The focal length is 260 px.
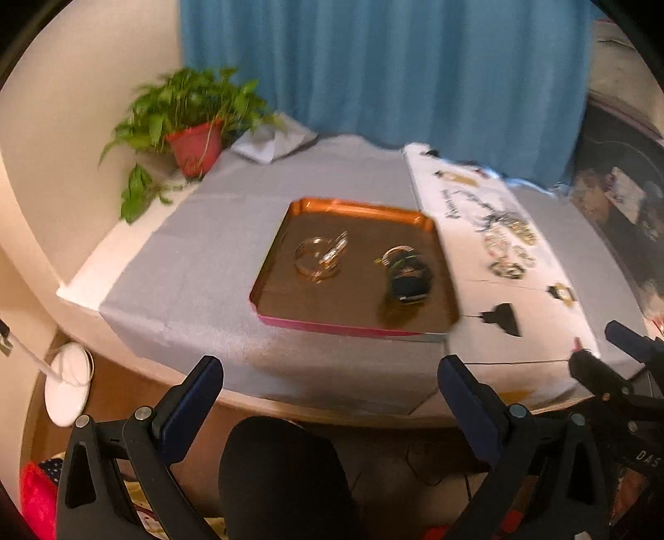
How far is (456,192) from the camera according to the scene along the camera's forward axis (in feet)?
1.692

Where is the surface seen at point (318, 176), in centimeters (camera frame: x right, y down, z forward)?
(-2.7, -23.6, 53.7)

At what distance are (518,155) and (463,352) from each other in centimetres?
67.2

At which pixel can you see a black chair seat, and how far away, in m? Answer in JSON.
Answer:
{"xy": [282, 474], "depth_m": 0.186}

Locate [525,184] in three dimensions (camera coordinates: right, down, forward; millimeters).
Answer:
(652, -327, 624)

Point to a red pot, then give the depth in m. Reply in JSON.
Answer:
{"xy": [194, 145], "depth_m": 0.466}

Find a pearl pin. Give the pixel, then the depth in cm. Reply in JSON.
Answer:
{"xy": [336, 251], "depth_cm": 35.5}

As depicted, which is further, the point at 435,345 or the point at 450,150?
the point at 450,150

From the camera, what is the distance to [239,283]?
0.322m

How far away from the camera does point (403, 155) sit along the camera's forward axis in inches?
25.83

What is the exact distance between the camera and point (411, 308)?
0.298m

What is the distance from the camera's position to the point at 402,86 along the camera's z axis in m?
0.515

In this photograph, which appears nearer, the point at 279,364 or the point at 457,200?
the point at 279,364

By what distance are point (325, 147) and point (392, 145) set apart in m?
0.199

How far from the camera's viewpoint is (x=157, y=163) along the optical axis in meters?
0.529

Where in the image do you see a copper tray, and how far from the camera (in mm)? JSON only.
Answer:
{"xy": [315, 207], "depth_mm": 439}

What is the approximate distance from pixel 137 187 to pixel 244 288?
0.434 meters

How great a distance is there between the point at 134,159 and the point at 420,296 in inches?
27.29

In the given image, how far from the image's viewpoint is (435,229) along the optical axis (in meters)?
0.393

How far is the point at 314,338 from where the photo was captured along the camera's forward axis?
271 millimetres

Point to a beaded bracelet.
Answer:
(398, 252)

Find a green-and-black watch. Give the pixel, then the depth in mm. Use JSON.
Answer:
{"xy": [409, 280], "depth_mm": 301}

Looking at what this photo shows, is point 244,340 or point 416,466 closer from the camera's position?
point 244,340
